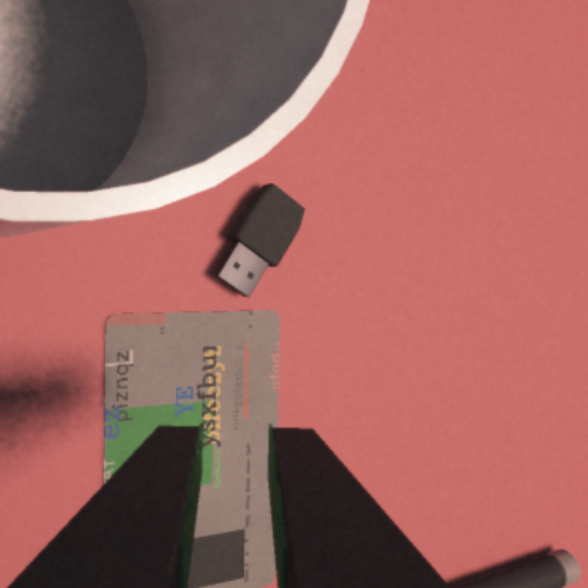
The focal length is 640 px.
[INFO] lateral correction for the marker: right
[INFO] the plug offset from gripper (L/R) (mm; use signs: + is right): +6
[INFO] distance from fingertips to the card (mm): 72
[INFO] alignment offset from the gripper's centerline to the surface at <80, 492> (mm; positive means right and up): -43, -34
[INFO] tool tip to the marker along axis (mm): 96
